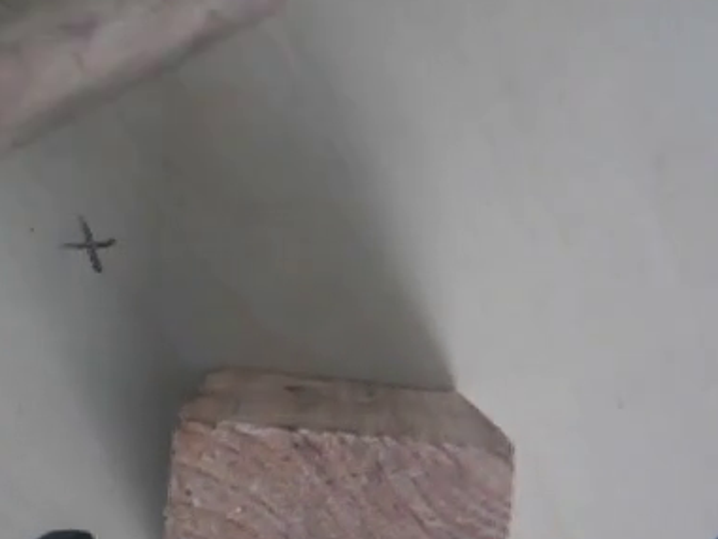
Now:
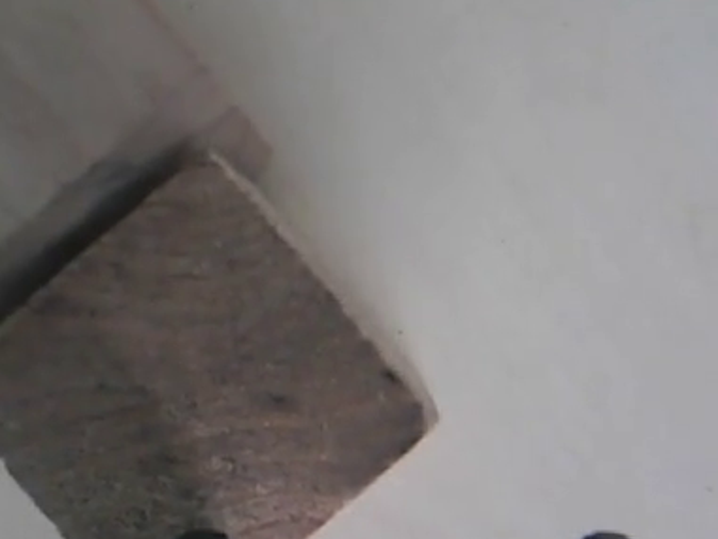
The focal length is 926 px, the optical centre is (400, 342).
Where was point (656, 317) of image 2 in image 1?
[615, 235]
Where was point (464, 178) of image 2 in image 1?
[469, 58]
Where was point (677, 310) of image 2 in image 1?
[635, 232]
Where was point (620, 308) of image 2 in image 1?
[585, 219]
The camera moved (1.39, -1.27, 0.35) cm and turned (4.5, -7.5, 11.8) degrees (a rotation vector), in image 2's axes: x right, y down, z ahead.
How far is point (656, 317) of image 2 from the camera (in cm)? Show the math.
In image 1: (615, 235)
Lens distortion: small
Without the rotation = (615, 235) rotated by (-4.5, 7.5, -11.8) degrees = (724, 250)
Parallax in x = 724 - 656 = 68 px
Pixels from centre = 724 - 400 = 324 px
Depth = (focal length * move right - pixels from centre * move ahead) / parallax = (926 * 1.39 - 324 * 0.35) / 68 = (1287.14 - 113.4) / 68 = 1173.74 / 68 = 17.3 cm
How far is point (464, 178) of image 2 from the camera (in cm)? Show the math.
In image 1: (469, 58)
Lens distortion: small
Without the rotation = (469, 58) rotated by (-4.5, 7.5, -11.8) degrees = (537, 112)
Parallax in x = 537 - 464 = 73 px
Pixels from centre = 537 - 400 = 137 px
Depth = (focal length * move right - pixels from centre * move ahead) / parallax = (926 * 1.39 - 137 * 0.35) / 73 = (1287.14 - 47.95) / 73 = 1239.19 / 73 = 17.0 cm
